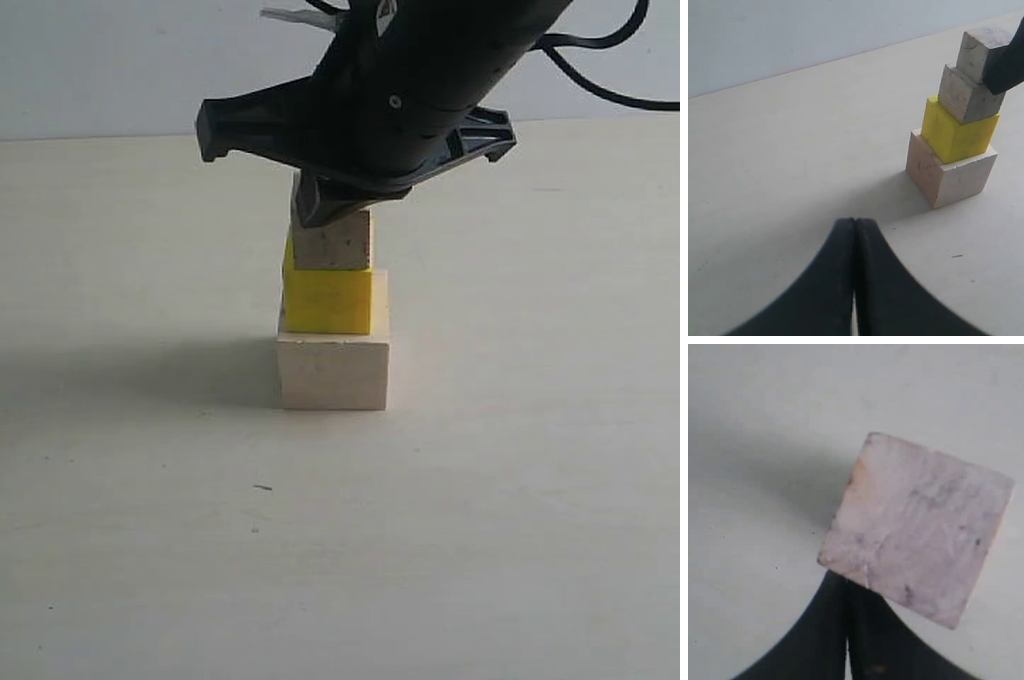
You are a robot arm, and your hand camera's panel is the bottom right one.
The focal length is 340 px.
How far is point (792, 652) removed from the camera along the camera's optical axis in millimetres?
71

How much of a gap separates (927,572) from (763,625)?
0.293 metres

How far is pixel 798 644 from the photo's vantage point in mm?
74

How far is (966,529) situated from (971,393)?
26.5cm

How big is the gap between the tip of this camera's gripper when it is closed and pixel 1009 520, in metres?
0.217

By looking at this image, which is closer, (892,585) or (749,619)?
(892,585)

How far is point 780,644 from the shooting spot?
0.075m

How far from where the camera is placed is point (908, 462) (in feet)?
0.293

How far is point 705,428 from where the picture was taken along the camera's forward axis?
15.03 inches

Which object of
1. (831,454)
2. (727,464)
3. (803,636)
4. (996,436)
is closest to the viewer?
(803,636)

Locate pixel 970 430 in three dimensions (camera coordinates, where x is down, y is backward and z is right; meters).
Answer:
(-0.072, -0.309, 0.101)

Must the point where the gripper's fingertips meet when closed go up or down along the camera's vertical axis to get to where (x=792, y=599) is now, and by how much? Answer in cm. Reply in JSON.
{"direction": "down", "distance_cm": 5.6}

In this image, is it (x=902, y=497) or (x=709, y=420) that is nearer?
(x=902, y=497)

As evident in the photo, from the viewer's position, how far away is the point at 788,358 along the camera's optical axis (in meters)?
0.364

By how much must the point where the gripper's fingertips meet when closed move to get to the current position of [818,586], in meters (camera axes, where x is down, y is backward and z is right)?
(0.042, -0.208, -0.032)

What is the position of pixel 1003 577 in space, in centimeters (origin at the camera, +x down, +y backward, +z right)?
(5.2, -29.1, 12.0)

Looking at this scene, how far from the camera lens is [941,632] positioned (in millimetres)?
298

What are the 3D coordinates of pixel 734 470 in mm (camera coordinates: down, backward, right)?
(-45, -367, -131)

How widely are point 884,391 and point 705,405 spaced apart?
206mm

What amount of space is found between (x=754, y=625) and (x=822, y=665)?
0.303 meters

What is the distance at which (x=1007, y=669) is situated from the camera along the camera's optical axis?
0.283 meters

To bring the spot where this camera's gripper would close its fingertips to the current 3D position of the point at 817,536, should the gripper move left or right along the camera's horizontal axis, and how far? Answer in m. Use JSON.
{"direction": "left", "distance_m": 0.035}

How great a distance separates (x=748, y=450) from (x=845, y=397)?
0.390 ft

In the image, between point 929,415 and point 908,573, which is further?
point 929,415

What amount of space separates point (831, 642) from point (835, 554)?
0.88 inches

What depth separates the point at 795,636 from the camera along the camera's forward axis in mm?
78

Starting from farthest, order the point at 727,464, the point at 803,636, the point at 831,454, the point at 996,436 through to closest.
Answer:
the point at 727,464 > the point at 831,454 > the point at 996,436 > the point at 803,636
